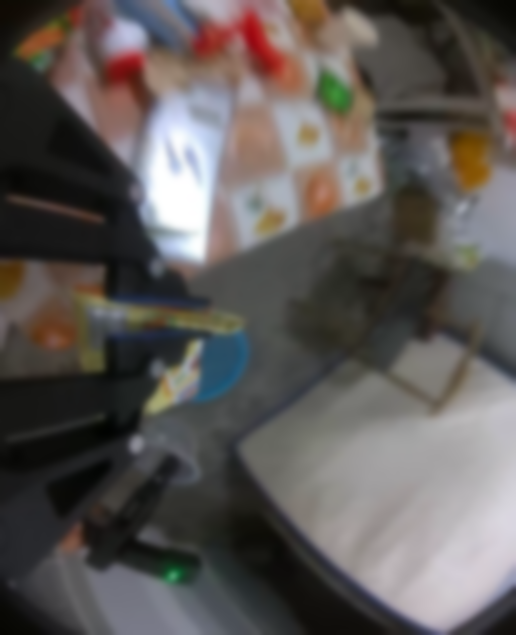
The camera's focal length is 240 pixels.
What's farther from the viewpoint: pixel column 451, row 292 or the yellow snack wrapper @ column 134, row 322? Pixel column 451, row 292
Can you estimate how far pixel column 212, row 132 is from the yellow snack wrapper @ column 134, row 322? 19.3 centimeters
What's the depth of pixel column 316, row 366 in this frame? 129.1 centimeters
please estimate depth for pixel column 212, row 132 17.4 centimeters
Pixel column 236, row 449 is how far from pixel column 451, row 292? 143.3 centimeters
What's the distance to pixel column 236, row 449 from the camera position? 112.4 centimeters
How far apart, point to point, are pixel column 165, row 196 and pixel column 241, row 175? 9.9 centimeters
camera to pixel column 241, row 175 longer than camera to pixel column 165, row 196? Yes
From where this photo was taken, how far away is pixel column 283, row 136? 24.1 centimeters
